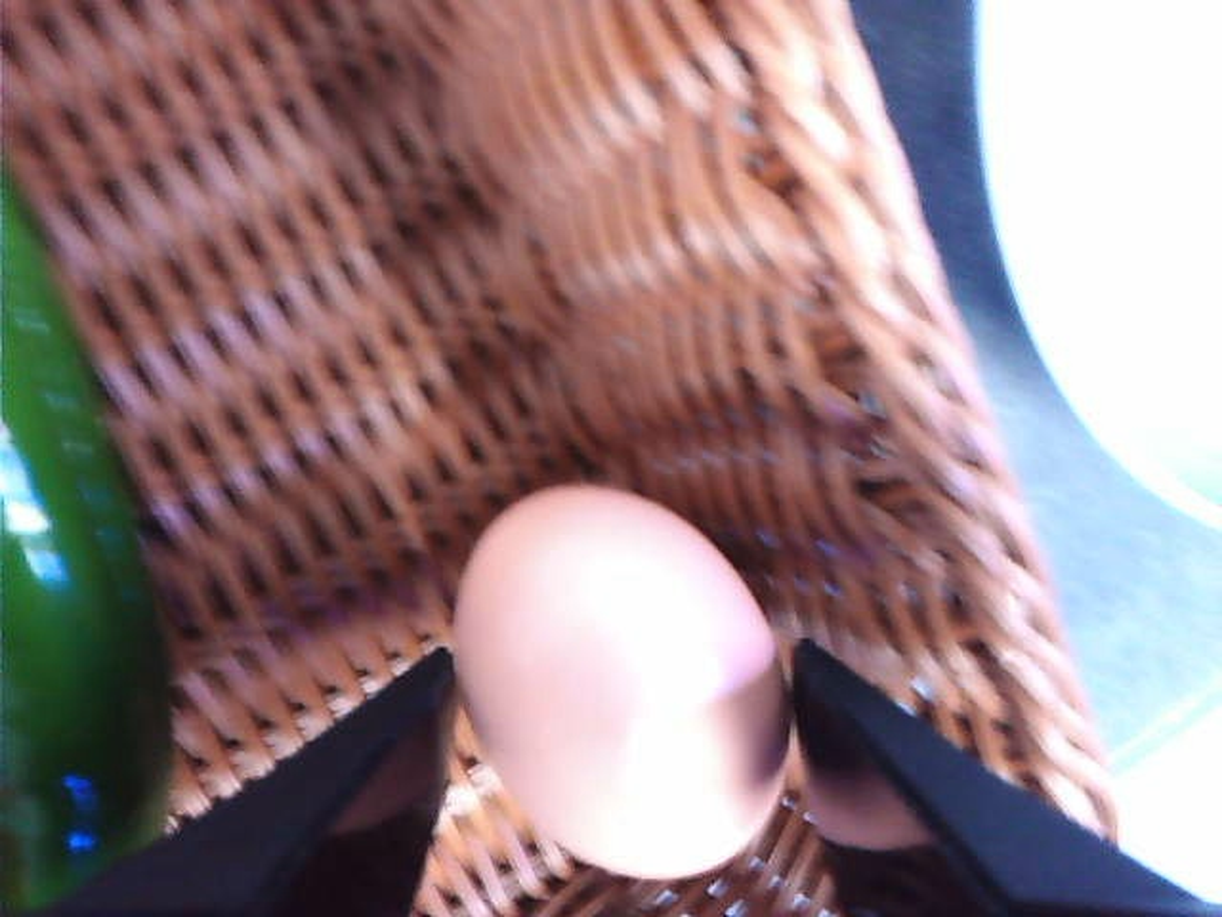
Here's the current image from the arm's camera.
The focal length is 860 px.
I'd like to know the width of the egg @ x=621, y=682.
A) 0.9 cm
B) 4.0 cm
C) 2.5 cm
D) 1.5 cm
B
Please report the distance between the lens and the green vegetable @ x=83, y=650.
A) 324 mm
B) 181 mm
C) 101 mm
C
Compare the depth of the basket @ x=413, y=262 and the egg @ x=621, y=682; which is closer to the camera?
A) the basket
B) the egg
B
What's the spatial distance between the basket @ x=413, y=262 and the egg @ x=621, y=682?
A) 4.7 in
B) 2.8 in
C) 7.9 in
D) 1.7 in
B
